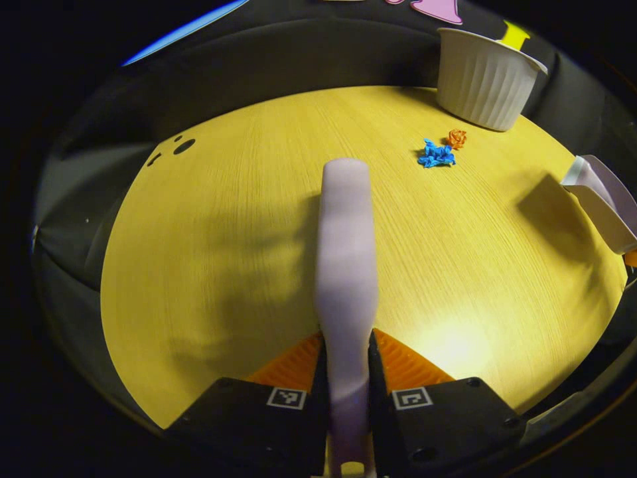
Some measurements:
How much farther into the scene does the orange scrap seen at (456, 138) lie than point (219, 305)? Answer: 44 millimeters
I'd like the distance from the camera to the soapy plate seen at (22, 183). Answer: I'd need a view that shows the soapy plate, and this one doesn't.
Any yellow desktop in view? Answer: yes
